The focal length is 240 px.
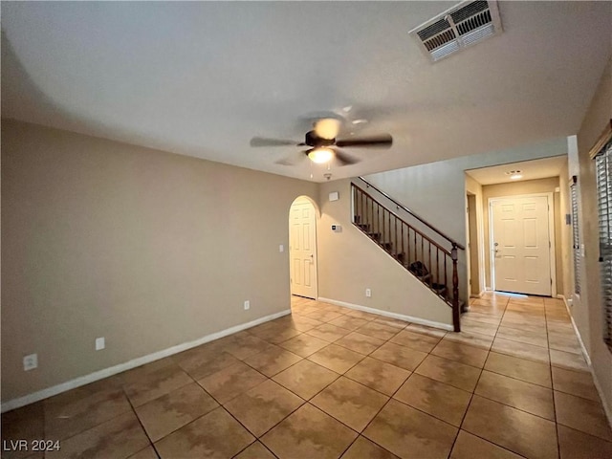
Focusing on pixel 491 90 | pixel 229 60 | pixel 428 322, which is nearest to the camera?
pixel 229 60

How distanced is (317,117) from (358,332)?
2.90m

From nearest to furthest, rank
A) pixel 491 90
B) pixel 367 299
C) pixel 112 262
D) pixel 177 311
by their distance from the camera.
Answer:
pixel 491 90 → pixel 112 262 → pixel 177 311 → pixel 367 299

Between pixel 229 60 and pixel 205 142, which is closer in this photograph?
pixel 229 60

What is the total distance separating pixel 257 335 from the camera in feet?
11.5

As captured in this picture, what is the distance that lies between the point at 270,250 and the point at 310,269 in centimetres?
150

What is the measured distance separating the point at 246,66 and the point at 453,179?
13.5ft

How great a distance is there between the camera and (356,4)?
1.11 meters

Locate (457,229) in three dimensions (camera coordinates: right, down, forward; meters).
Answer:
(2.65, -0.01, 4.27)

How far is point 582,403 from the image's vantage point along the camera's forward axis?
6.54 feet

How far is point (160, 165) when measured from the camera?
2.96m

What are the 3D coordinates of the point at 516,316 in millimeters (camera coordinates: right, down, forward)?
(3483, 1430, 4031)

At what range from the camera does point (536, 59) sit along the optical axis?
1485 millimetres

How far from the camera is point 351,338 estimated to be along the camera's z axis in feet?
10.8

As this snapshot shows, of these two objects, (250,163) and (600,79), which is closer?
(600,79)

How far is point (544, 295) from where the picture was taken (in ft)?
16.6

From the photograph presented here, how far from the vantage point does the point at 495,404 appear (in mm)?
2000

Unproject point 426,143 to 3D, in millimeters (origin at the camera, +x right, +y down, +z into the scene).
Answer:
(1428, -1019, 2904)

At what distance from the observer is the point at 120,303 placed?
2.64 metres

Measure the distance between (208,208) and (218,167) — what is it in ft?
2.00

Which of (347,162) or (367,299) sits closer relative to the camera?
(347,162)

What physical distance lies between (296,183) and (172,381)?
3414 mm

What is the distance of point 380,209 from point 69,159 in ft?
15.5
